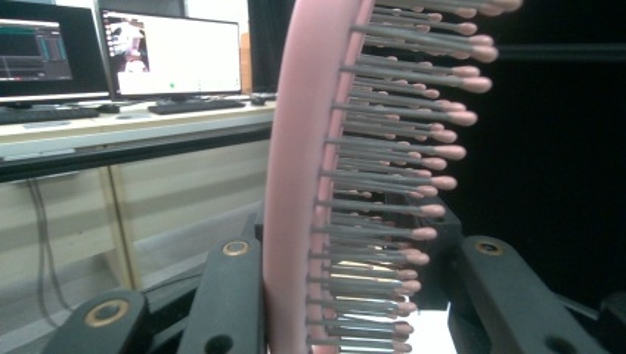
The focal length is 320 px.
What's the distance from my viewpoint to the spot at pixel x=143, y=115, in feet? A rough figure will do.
4
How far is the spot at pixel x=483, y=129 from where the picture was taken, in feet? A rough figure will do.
3
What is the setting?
It looks like an indoor workspace with a computer desk in the background.
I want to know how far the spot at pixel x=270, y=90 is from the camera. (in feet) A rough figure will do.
7
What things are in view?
A pink hairbrush, dark gripper fingers, two monitors, keyboards and a desk are in view.
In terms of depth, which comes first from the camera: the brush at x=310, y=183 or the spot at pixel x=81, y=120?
brush at x=310, y=183
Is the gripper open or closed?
The gripper is open, with its two dark fingers spread apart.
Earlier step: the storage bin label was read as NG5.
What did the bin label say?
It said NG5.
